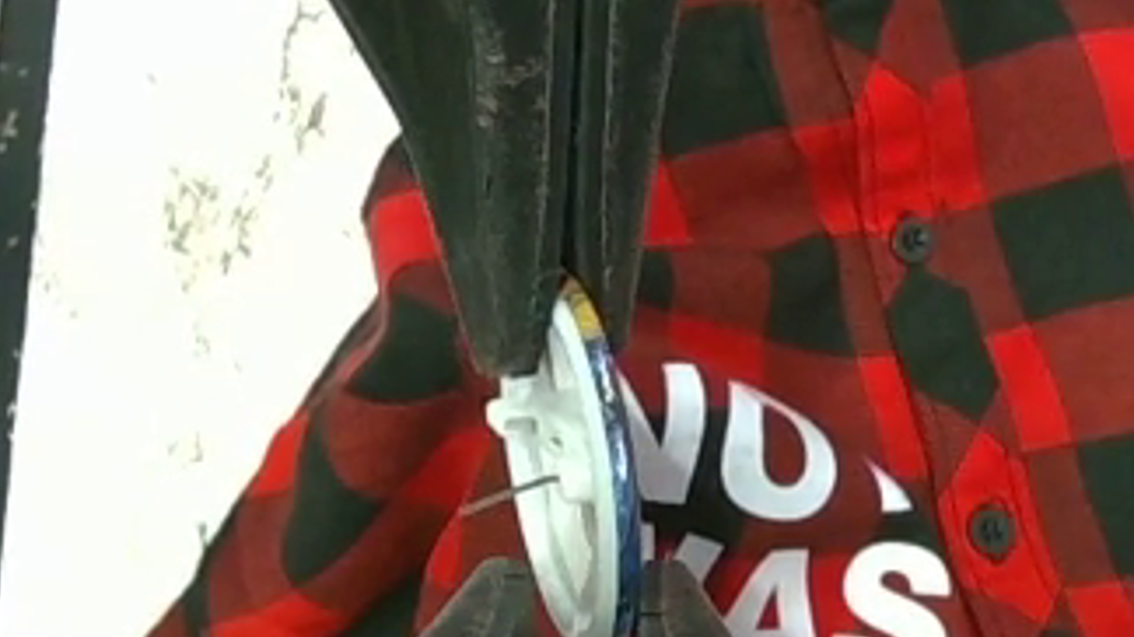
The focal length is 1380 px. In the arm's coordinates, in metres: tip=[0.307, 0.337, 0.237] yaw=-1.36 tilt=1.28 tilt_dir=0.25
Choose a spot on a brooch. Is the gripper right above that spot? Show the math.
Brooch: pixel (582, 470)
Going straight down, the gripper lands at: (583, 594)
Error right in the image: about 0.003 m
Error up in the image: about 0.006 m
Image right, in the arm's axes = (cos(yaw), sin(yaw)) = (cos(-1.36), sin(-1.36)) = (0.209, -0.978)
Image up, in the arm's axes = (-sin(yaw), cos(yaw)) = (0.978, 0.209)
Move = error right * image right + error up * image up = 0.003 * (0.209, -0.978) + 0.006 * (0.978, 0.209) = (0.006, -0.002) m
Target = tip + move = (0.307, 0.337) + (0.006, -0.002) = (0.313, 0.335) m
Distance to move = sqrt(0.006^2 + (-0.002)^2) = 0.006 m
Lined up (within 0.02 m)? 0.006 < 0.02, so yes
